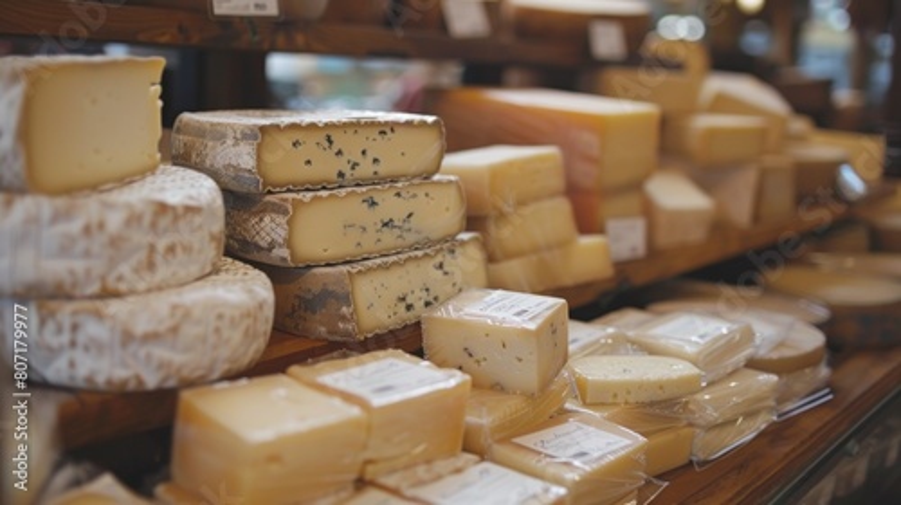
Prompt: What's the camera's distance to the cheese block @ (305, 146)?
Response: 997 millimeters

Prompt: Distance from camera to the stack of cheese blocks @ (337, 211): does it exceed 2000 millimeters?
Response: no

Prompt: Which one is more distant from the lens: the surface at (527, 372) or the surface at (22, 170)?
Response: the surface at (527, 372)

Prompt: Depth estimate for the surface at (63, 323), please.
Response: 839 millimeters

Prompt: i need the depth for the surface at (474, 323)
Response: 1002 millimeters

